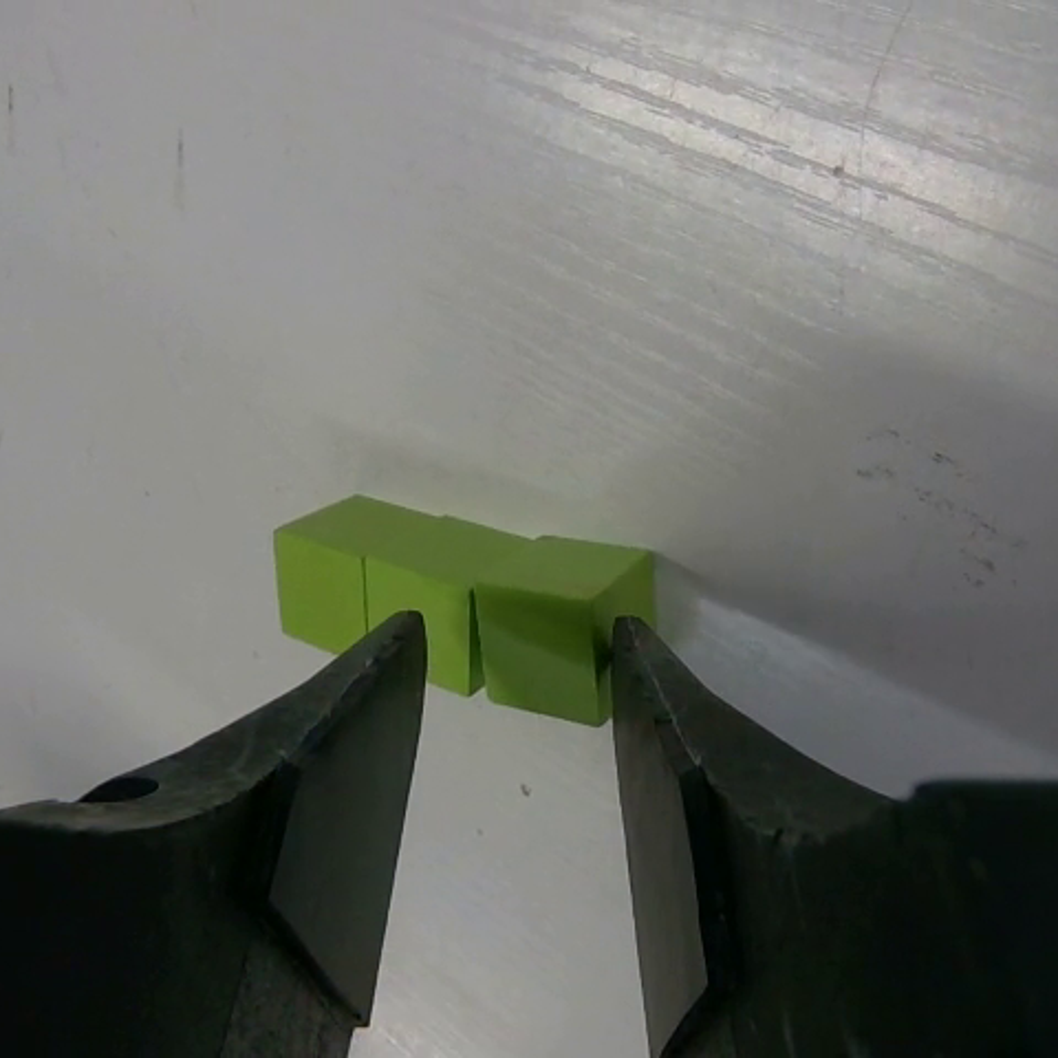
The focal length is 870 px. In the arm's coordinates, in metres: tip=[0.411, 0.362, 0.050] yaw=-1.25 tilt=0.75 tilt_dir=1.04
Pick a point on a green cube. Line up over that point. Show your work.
Green cube: pixel (552, 600)
Spot straight below the gripper: (515, 633)
Offset right in the picture ≈ 0.007 m
Offset up in the picture ≈ 0.007 m
Picture right, in the arm's axes = (cos(yaw), sin(yaw)) = (cos(-1.25), sin(-1.25)) = (0.315, -0.949)
Picture up, in the arm's axes = (-sin(yaw), cos(yaw)) = (0.949, 0.315)
Move = offset right × picture right + offset up × picture up = 0.007 × (0.315, -0.949) + 0.007 × (0.949, 0.315) = (0.009, -0.004) m
New position = tip + move = (0.411, 0.362) + (0.009, -0.004) = (0.420, 0.358) m
Length of the move = √(0.009² + (-0.004)²) = 0.010 m
Lined up before moving (within 0.02 m)? 0.010 < 0.02, so yes
